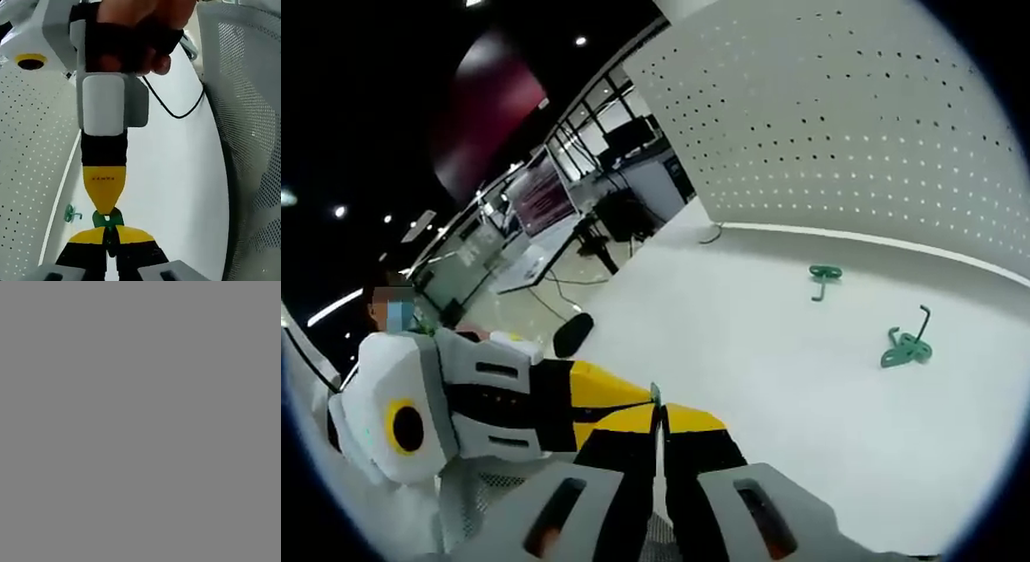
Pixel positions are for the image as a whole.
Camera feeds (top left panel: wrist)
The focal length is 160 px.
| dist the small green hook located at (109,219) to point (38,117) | 423 millimeters |
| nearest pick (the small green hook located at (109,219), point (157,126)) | The small green hook located at (109,219) |
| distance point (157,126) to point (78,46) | 269 millimeters |
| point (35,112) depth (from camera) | 385 millimeters |
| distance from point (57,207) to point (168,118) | 377 millimeters |
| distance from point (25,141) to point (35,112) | 100 millimeters |
